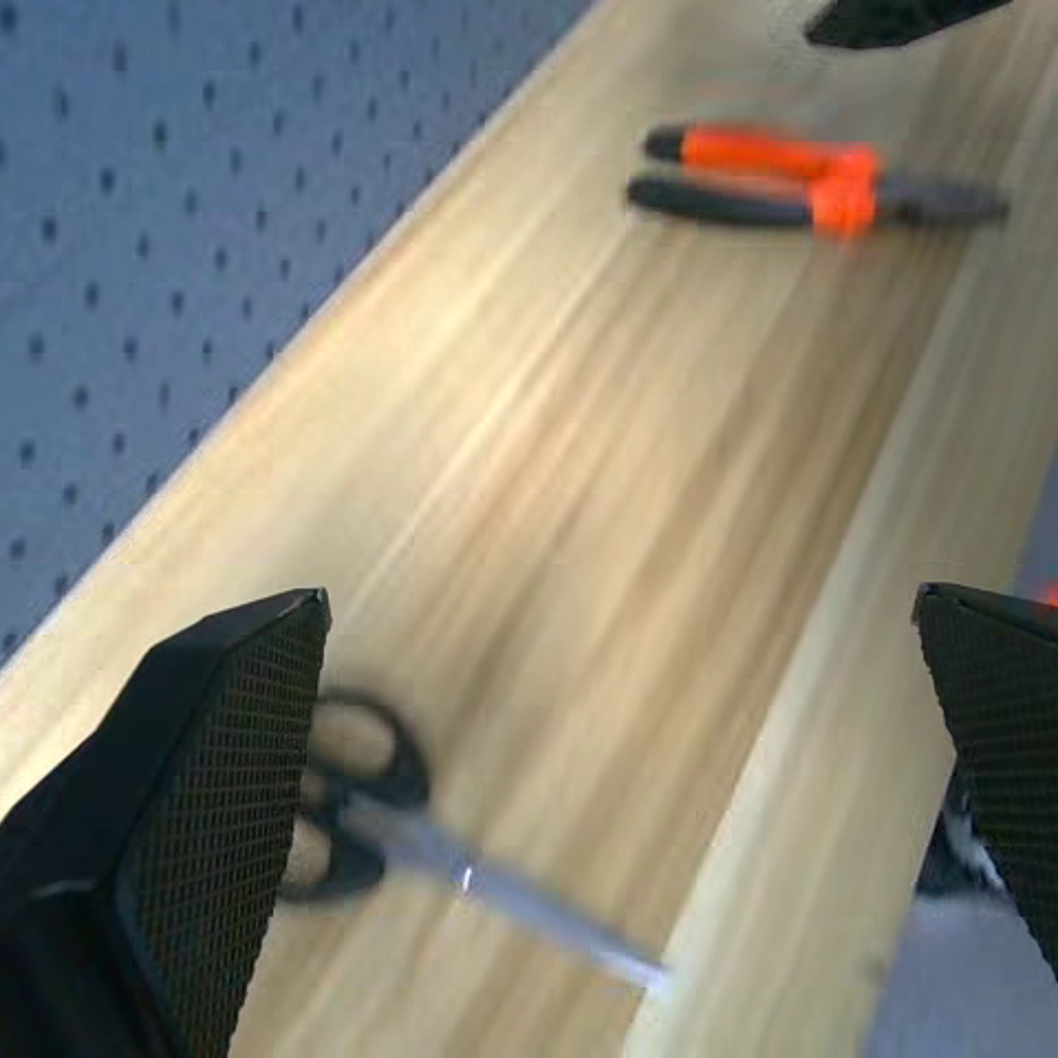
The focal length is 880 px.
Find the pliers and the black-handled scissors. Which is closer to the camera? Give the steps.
Pliers: pixel (754, 177), depth ≈ 37.4 cm
Black-handled scissors: pixel (366, 810), depth ≈ 26.6 cm
Depths: 26.6 < 37.4
Closer to the camera: black-handled scissors
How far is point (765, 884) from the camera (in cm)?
25.7
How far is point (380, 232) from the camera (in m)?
0.378
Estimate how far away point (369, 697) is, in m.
0.289
